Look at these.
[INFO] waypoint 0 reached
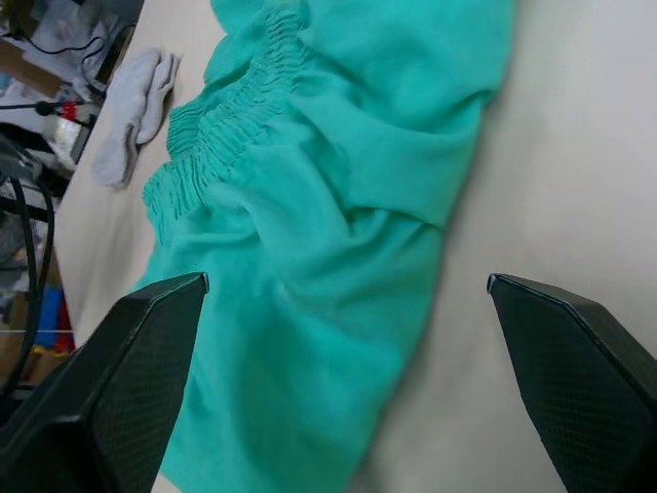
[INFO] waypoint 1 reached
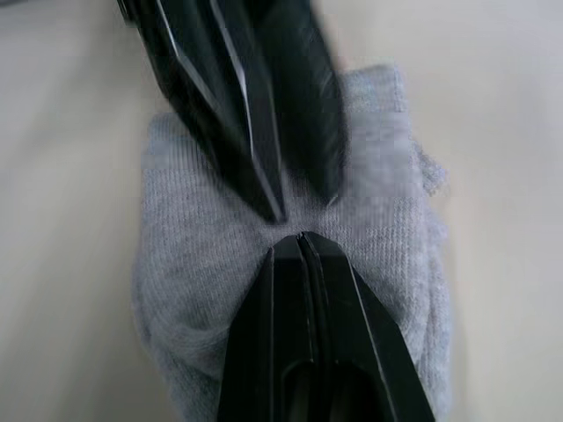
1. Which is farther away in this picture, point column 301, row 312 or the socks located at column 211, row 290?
socks located at column 211, row 290
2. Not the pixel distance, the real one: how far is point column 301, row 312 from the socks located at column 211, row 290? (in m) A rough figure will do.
0.03
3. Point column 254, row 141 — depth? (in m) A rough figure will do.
0.09
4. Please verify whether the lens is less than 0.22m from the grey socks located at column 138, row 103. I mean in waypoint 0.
No
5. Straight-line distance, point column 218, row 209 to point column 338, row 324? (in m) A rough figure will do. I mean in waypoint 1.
0.05
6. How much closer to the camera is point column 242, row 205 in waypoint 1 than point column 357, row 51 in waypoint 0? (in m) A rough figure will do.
0.03
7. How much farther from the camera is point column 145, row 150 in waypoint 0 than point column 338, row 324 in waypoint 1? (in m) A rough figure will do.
0.36
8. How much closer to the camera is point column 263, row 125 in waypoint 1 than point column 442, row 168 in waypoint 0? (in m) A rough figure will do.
0.02
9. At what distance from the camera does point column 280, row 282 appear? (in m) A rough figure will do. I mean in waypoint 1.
0.07
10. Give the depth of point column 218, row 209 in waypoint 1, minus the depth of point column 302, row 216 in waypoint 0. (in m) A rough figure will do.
-0.02
